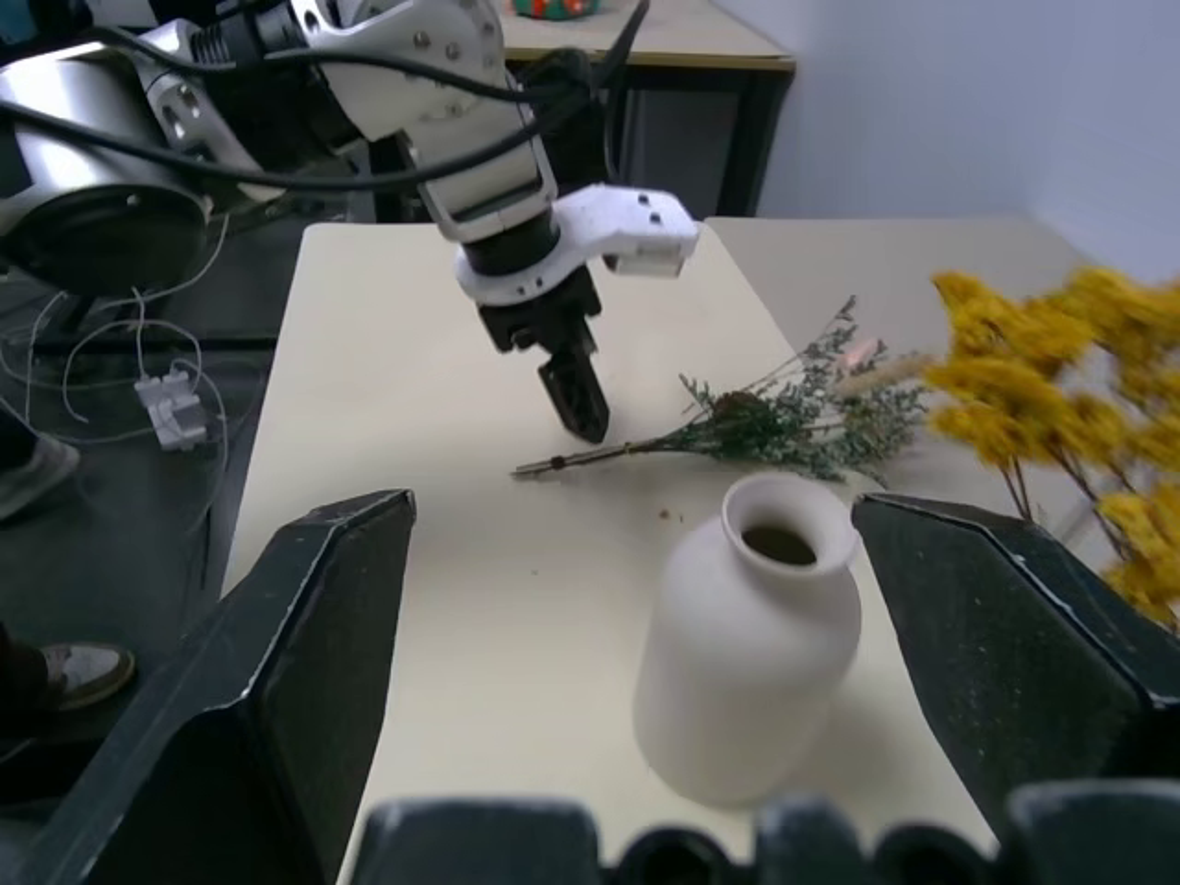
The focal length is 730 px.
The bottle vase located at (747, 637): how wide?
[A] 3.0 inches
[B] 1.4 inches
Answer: A
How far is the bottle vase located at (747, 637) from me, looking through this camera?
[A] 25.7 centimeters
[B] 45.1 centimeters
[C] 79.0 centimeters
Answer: A
